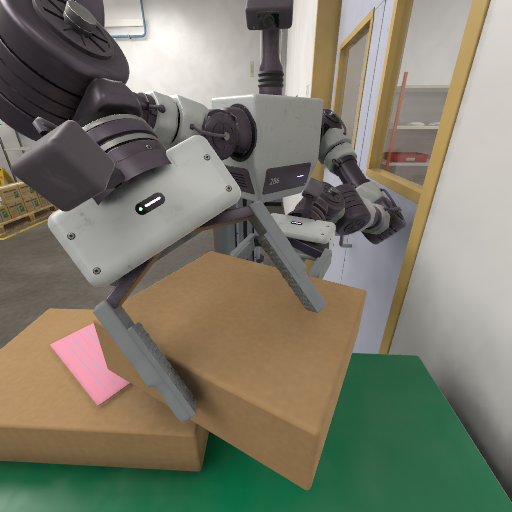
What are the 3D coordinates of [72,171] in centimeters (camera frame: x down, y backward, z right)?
(-3.2, -10.2, -6.9)

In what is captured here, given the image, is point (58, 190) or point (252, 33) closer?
point (58, 190)

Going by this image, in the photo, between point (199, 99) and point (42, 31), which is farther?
point (199, 99)

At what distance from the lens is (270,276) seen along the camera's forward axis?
30.2cm

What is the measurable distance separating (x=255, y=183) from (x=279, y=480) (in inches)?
23.03

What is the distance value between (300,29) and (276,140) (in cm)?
262.4

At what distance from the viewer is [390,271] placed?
0.870 m

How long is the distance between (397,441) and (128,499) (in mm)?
269

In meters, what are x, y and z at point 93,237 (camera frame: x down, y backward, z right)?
(-0.011, -0.159, -0.095)

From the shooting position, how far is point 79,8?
0.523ft

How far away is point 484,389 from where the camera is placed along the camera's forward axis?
0.327 m

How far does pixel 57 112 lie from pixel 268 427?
0.238 meters

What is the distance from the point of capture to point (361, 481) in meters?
0.256

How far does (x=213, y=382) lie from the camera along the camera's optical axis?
0.178m

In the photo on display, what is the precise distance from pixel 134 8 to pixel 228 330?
631.0cm

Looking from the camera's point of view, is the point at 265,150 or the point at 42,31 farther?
the point at 265,150

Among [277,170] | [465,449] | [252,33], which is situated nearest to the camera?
[465,449]

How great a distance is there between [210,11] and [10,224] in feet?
15.332

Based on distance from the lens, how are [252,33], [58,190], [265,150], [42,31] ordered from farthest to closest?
[252,33]
[265,150]
[42,31]
[58,190]

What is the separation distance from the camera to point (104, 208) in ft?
0.531

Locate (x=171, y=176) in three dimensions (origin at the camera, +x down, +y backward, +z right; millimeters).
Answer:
(-50, -172, -54)

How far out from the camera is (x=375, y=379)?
357 mm

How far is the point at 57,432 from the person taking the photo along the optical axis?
0.244 m
